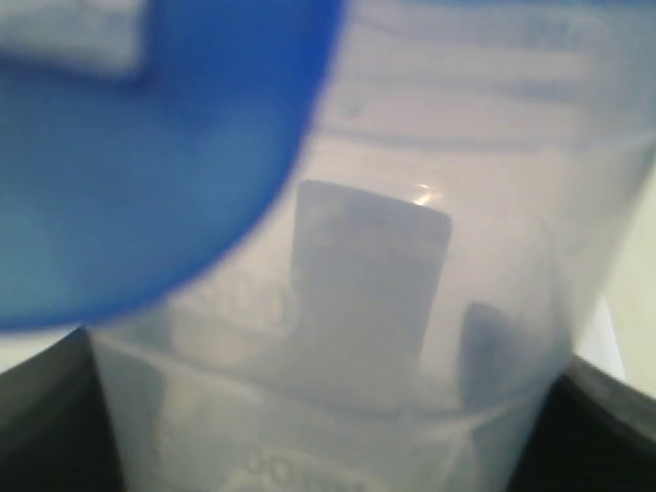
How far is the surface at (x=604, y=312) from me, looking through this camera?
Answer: roughly 25.3 centimeters
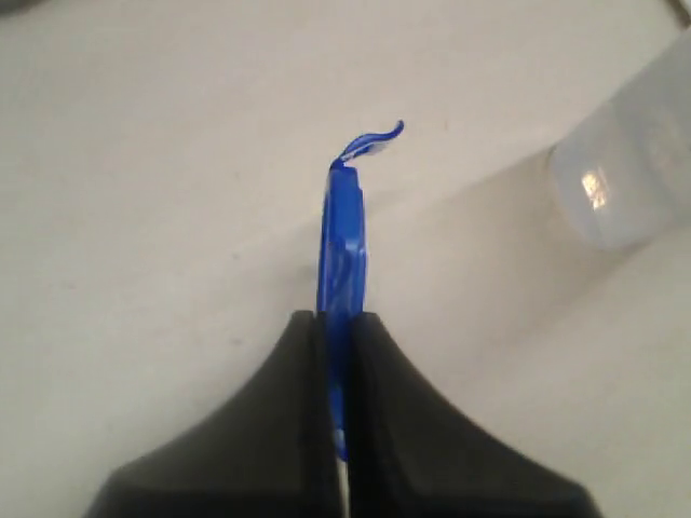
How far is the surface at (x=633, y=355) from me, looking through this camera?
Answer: roughly 25.1 centimeters
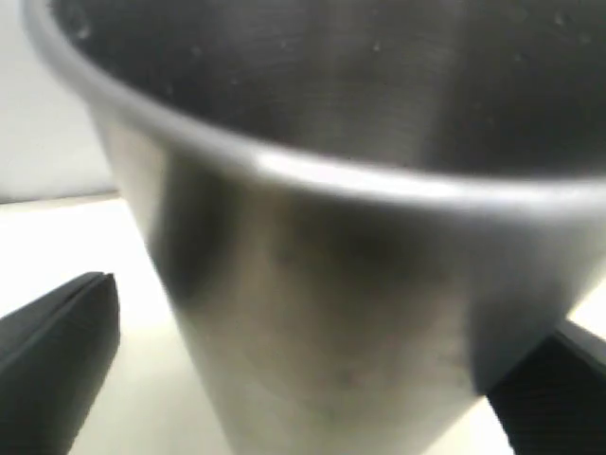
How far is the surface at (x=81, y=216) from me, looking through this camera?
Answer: roughly 22.0 centimeters
